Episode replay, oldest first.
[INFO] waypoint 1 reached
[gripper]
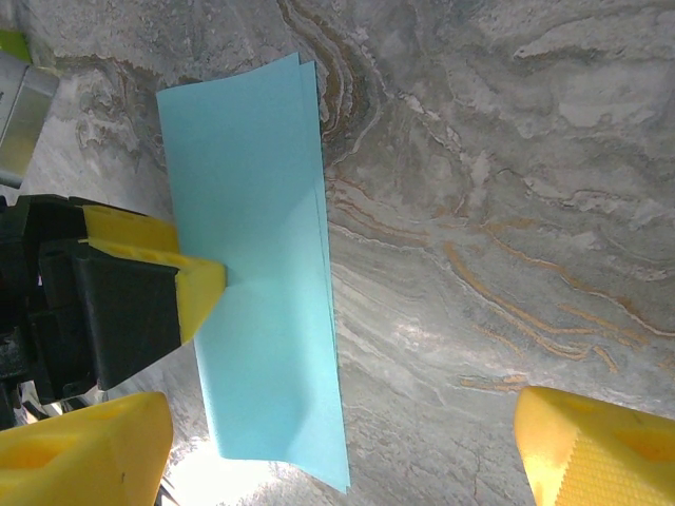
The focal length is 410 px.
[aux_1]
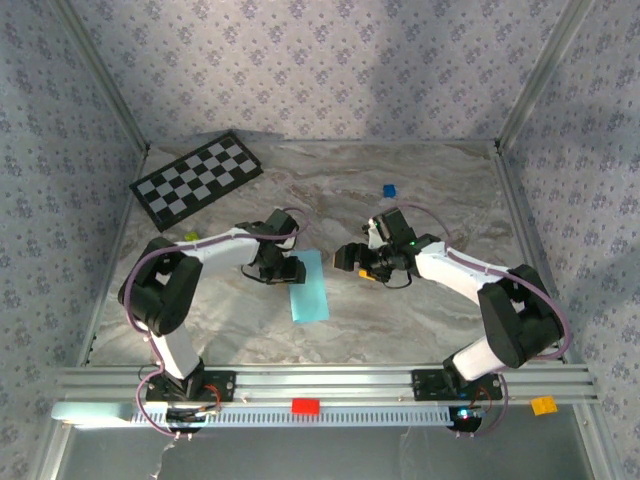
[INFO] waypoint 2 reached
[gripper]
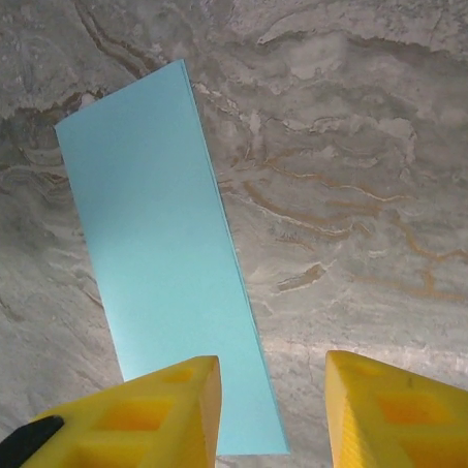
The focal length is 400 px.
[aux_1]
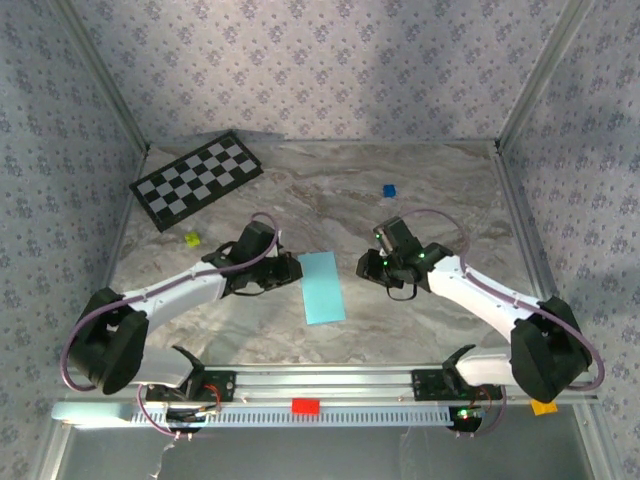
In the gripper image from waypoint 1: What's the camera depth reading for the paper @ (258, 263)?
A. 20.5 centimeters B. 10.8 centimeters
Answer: A. 20.5 centimeters
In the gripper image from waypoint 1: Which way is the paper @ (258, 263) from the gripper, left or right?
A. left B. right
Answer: A. left
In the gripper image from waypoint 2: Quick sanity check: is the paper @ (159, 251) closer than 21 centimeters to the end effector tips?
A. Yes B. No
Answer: A. Yes
